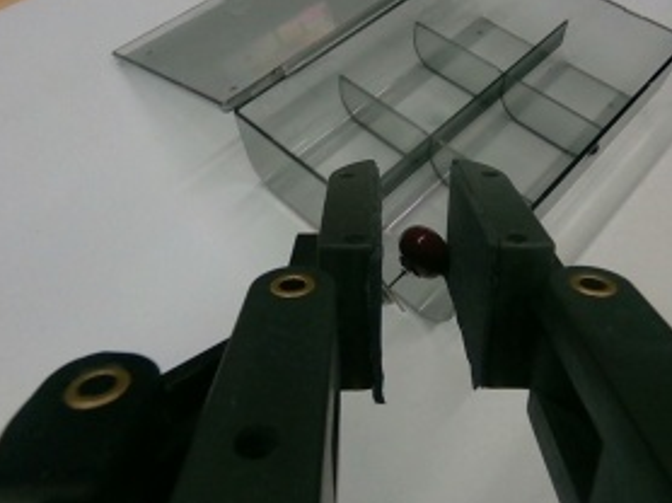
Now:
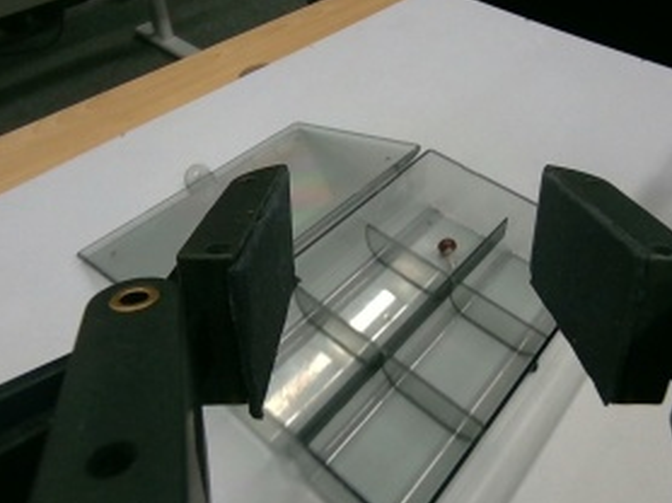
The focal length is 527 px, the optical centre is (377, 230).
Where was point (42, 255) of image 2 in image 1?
[77, 55]
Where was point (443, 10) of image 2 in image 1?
out of view
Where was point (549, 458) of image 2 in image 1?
[599, 250]
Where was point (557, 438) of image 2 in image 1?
[607, 234]
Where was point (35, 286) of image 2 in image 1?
[73, 83]
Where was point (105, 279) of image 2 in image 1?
[147, 73]
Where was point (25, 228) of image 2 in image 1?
[57, 29]
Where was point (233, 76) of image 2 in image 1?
out of view
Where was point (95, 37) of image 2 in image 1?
out of view
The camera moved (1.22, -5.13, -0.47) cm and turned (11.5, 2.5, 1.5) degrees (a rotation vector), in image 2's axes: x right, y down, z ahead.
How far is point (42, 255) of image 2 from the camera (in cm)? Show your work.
Same point in image 1: (77, 55)
Lens distortion: small
Without the rotation = (77, 55) rotated by (-11.5, -2.5, -1.5) degrees = (57, 171)
Disparity in y = 171 - 255 = -84 px
Pixels from centre = 171 - 230 = -59 px
Depth = (focal length * move down - pixels from centre * move ahead) / disparity = (527 * (-5.13) - (-59) * (-0.47)) / (-84) = (-2703.51 - 27.73) / (-84) = -2731.24 / (-84) = 32.5 cm
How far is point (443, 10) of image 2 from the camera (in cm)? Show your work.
Same point in image 1: out of view, so can't triangulate
Depth: about 57.0 cm
